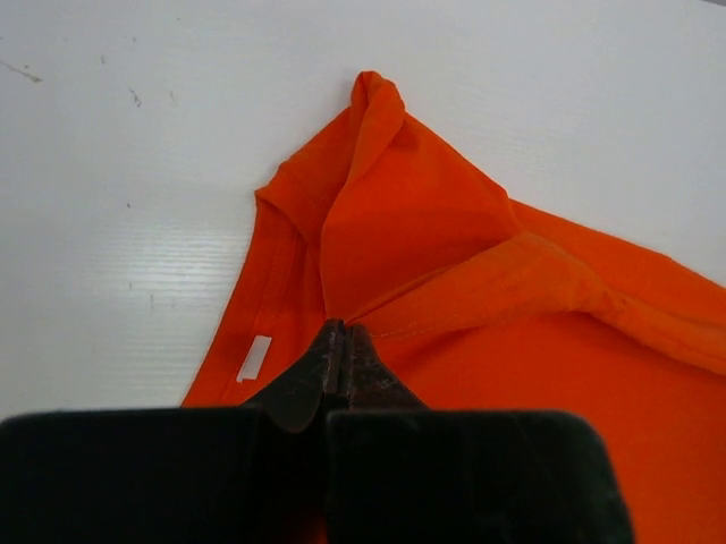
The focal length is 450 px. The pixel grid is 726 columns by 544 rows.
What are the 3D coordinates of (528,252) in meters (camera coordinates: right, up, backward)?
(0.092, 0.015, -0.251)

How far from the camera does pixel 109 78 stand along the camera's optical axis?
0.245 metres

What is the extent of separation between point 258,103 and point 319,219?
0.081 metres

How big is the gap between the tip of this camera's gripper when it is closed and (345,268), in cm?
9.1

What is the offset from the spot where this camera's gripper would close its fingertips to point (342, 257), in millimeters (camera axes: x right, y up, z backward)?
(-7, 27, -89)

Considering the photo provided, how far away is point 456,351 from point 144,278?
0.185m

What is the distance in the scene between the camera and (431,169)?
26.0 cm

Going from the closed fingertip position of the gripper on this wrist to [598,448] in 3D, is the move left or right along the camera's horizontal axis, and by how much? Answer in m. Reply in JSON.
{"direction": "right", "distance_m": 0.023}

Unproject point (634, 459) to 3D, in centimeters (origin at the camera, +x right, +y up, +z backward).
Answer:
(18.1, -12.2, -29.6)

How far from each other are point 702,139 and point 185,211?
1.228ft

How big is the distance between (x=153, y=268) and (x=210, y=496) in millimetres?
246

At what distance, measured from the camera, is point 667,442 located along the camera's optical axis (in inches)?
11.76

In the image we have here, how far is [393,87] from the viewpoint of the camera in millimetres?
262

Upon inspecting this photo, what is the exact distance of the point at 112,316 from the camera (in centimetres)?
24.5

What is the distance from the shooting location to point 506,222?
0.264 meters

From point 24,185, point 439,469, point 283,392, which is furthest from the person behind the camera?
point 24,185

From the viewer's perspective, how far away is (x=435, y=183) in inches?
10.16

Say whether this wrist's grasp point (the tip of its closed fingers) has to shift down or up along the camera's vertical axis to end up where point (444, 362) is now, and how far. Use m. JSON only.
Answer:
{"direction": "down", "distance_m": 0.033}

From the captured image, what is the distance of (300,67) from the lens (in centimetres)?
26.8

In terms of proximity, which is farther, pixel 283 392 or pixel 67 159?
pixel 67 159

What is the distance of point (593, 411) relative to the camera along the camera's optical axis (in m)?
0.292

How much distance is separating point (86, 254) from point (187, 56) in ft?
0.415

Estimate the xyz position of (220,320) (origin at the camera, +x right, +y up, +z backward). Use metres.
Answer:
(-0.085, -0.024, -0.258)

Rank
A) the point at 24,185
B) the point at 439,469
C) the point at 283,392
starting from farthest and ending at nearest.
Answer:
the point at 24,185, the point at 283,392, the point at 439,469

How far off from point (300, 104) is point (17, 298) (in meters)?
0.190

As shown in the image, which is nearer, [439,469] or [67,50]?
[439,469]
